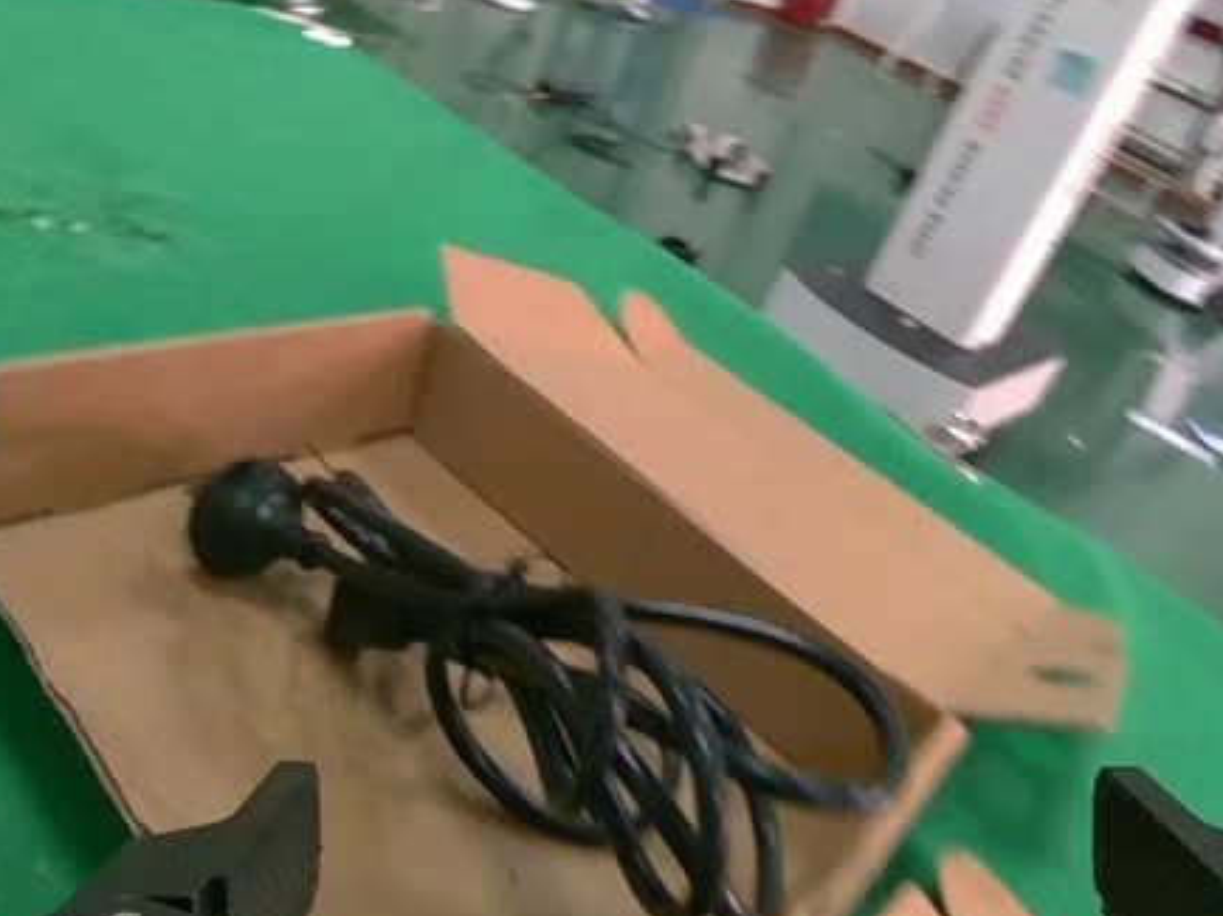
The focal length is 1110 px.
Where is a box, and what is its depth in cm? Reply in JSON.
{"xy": [525, 432], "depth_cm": 42.4}
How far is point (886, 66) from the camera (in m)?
6.183
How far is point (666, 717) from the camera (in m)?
0.240
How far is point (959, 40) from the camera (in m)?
6.208
